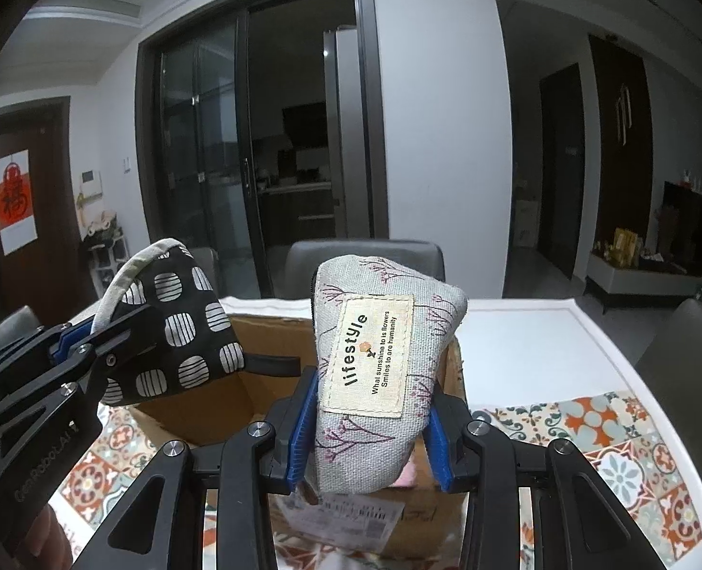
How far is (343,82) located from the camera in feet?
4.204

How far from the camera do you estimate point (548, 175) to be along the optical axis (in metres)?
2.581

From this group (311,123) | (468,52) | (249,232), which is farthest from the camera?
(311,123)

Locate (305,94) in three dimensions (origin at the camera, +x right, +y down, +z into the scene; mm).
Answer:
(-565, -2258, 2946)

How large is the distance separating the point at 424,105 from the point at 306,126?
8.140 ft

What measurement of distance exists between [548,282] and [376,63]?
7.436 feet

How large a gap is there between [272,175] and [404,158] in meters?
2.731

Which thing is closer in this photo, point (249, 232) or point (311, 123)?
point (249, 232)

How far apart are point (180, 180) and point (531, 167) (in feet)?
11.248

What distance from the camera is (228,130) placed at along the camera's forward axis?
140.6cm

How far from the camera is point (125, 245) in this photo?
5.537 ft

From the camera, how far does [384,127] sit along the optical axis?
3.880 feet

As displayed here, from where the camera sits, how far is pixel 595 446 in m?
0.216

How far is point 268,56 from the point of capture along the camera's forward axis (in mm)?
2723

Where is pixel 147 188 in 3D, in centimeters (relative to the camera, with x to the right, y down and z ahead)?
(-135.2, -64.4, 153.6)

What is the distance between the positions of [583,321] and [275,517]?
1.959 ft

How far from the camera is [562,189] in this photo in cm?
232.3

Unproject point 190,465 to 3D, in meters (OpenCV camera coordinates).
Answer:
(-0.046, 0.050, 0.062)

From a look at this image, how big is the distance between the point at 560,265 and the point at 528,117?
1734mm

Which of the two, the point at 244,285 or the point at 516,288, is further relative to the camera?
the point at 516,288

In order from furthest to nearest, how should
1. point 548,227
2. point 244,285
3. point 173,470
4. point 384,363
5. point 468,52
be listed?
point 548,227 > point 244,285 > point 468,52 > point 384,363 > point 173,470

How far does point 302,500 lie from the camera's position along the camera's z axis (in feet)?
0.432

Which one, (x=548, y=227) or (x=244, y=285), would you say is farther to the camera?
(x=548, y=227)
